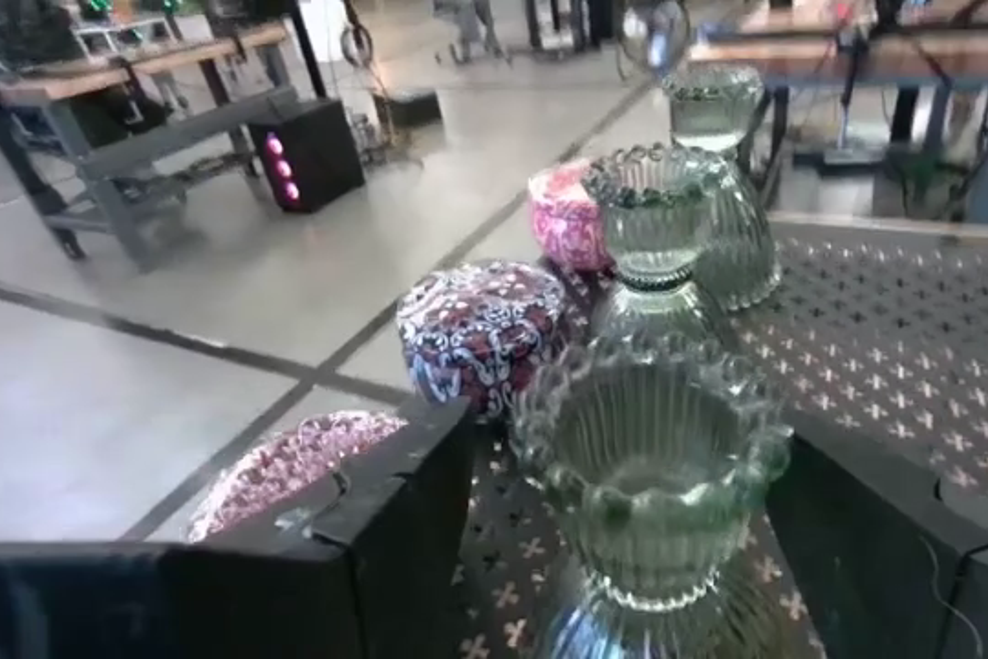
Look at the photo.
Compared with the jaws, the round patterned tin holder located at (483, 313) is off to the left.
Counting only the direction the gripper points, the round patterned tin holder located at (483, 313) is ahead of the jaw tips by 8.6cm.
